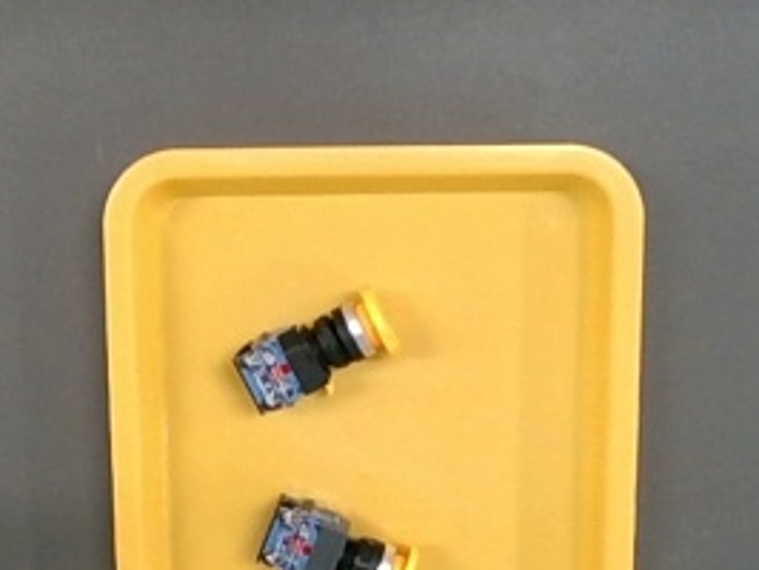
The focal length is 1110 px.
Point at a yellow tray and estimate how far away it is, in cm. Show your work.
Location: (483, 443)
Opposite edges: (115, 464), (634, 464)
Size in the image = 634 - 115 = 519 px
Actual size ≈ 26.5 cm
Depth = focal length * actual size / size in the image = 1110 * 26.5 / 519 = 56.7 cm
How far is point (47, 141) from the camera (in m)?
0.578
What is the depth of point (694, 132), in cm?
55.8
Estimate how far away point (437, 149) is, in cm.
54.2
